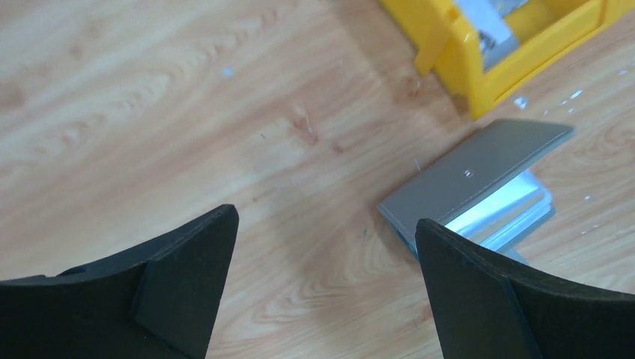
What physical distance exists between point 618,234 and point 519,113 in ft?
0.368

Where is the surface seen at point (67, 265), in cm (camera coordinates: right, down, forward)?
(-20.8, 6.8, 26.0)

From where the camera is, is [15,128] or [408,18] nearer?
[408,18]

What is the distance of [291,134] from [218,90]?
0.236 ft

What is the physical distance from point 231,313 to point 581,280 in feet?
0.851

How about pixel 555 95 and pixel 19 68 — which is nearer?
pixel 555 95

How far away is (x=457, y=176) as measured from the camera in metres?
0.208

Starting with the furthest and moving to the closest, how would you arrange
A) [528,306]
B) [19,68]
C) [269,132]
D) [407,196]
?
1. [19,68]
2. [269,132]
3. [407,196]
4. [528,306]

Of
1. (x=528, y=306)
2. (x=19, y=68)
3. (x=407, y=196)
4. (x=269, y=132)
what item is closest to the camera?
(x=528, y=306)

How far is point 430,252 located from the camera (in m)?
0.128

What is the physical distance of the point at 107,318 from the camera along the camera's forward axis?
0.218 feet

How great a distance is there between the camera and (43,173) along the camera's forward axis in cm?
26.8

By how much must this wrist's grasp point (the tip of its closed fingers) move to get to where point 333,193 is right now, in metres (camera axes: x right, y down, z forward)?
(0.009, -0.010, 0.100)

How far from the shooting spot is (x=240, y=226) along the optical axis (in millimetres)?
252

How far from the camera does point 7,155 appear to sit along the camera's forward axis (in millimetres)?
272

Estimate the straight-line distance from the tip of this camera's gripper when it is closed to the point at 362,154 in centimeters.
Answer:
11.3

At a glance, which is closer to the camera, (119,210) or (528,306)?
(528,306)

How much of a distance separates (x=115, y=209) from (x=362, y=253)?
0.663 feet

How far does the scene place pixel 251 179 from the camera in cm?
25.5

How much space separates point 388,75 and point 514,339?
21.9cm

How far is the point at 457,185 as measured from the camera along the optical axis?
200 mm

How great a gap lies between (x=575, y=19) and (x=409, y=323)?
231 mm

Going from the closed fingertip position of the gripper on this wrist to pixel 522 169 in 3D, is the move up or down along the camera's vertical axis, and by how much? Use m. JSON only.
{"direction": "up", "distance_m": 0.026}

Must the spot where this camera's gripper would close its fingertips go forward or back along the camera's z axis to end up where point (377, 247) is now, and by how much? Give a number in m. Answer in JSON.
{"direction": "forward", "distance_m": 0.094}

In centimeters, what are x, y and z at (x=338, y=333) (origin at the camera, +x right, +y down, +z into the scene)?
(1.2, 11.3, 24.0)

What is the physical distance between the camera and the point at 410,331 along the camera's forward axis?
23.7 cm

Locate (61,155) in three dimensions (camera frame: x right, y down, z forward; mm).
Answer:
(-220, -23, 268)
